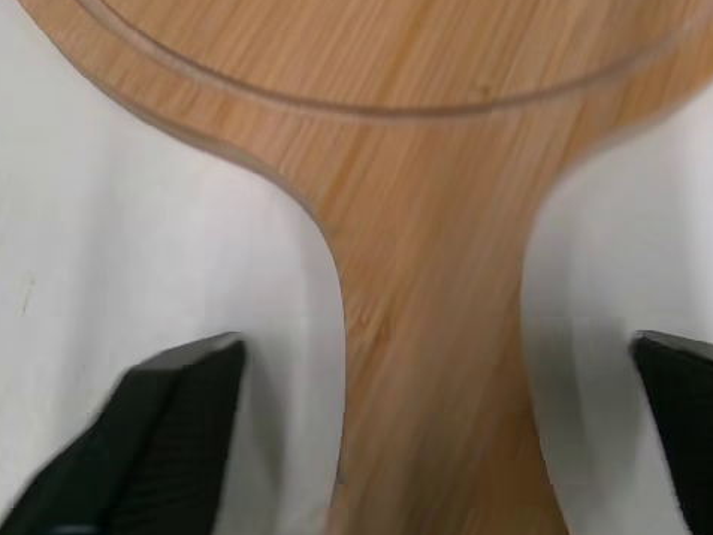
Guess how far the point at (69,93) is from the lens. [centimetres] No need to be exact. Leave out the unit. 13
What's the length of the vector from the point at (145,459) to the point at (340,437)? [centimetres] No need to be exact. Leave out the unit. 4
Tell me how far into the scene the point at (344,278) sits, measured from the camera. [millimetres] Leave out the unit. 101
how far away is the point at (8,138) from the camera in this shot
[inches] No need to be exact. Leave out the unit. 5
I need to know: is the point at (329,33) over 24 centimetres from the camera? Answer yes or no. no
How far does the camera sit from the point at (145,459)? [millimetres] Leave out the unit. 65
